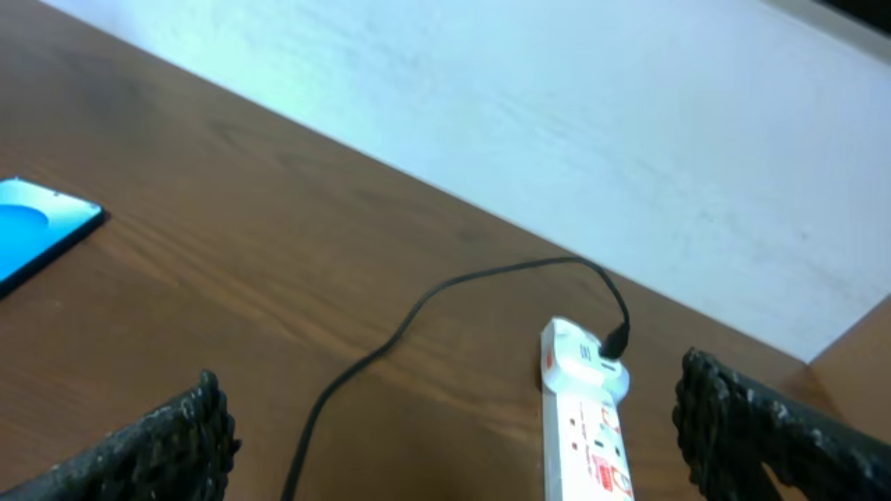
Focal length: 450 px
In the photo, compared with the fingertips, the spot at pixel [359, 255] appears higher.
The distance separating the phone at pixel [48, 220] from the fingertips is 378 mm.
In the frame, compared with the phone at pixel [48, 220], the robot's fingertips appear lower.
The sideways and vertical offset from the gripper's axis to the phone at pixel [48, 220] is 292 mm to the left and 48 mm down.
